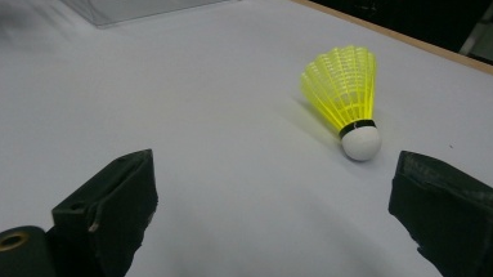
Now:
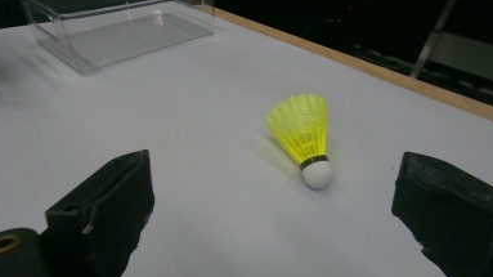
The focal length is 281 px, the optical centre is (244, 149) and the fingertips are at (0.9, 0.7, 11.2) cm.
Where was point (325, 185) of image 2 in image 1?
[368, 157]
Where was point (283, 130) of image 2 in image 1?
[322, 89]
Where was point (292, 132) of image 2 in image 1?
[334, 90]
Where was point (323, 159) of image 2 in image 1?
[369, 124]
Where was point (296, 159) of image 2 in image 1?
[336, 124]
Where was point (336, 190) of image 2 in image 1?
[381, 163]
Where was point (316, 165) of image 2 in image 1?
[359, 131]
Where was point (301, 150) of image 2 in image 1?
[343, 113]
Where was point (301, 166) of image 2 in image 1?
[341, 134]
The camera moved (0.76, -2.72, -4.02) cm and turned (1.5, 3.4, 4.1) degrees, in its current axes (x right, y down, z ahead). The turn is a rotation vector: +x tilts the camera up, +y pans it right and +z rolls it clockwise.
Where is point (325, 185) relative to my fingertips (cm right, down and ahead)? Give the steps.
Same point in image 1: (368, 157)
Lens distortion: small
Without the rotation = (368, 157) rotated by (-1.5, -3.4, -4.1) degrees = (349, 156)
Shift in y = 156 − 185 = -29 px
Pixels from centre = 156 − 149 = 7 px
Depth = (focal length × move down − pixels from centre × move ahead) / shift = (281 × (-2.72) − 7 × (-4.02)) / (-29) = (-764.32 − (-28.14)) / (-29) = -736.18 / (-29) = 25.4 cm
Right of the camera = (x − centre x) × depth / focal length = (325 − 244) × 25.4 / 281 = 7.3 cm
Down from the camera = (y − centre y) × depth / focal length = (185 − 149) × 25.4 / 281 = 3.3 cm
From the fingertips = (right, down, depth) − fingertips = (7.3, 3.3, 25.4) − (0.9, 0.7, 11.2) = (6.4, 2.6, 14.2) cm
Would the fingertips close on that exact spot? no
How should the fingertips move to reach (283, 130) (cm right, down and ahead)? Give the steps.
Same point in image 1: (322, 89)
Lens distortion: small
Without the rotation = (322, 89) rotated by (-1.5, -3.4, -4.1) degrees = (300, 93)
Shift in y = 93 − 130 = -37 px
Pixels from centre = 93 − 149 = -56 px
Depth = (focal length × move down − pixels from centre × move ahead) / shift = (281 × (-2.72) − (-56) × (-4.02)) / (-37) = (-764.32 − 225.12) / (-37) = -989.44 / (-37) = 26.7 cm
Right of the camera = (x − centre x) × depth / focal length = (283 − 244) × 26.7 / 281 = 3.7 cm
Down from the camera = (y − centre y) × depth / focal length = (130 − 149) × 26.7 / 281 = -1.8 cm
From the fingertips = (right, down, depth) − fingertips = (3.7, -1.8, 26.7) − (0.9, 0.7, 11.2) = (2.8, -2.5, 15.5) cm
Would the fingertips close on that exact spot? no
